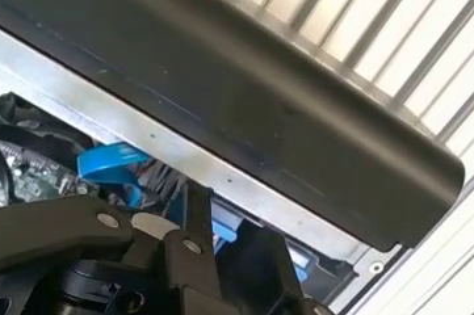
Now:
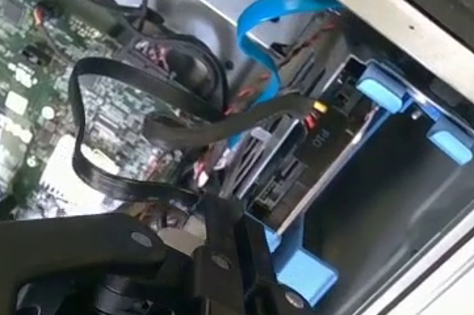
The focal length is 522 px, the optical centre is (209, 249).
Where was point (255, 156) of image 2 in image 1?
hidden
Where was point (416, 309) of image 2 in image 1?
out of view
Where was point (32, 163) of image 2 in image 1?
out of view
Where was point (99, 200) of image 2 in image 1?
out of view
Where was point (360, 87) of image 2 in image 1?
hidden
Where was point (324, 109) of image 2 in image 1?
hidden
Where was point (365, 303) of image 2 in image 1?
out of view
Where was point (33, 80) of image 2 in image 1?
out of view
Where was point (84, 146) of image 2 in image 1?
out of view
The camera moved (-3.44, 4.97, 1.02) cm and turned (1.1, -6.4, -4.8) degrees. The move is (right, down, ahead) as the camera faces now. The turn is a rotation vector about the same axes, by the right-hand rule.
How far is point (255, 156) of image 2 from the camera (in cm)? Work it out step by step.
Same point in image 1: hidden, so can't triangulate
Estimated depth ≈ 23.9 cm
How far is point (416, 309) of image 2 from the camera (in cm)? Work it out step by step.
Same point in image 1: out of view, so can't triangulate
Estimated depth ≈ 40.2 cm
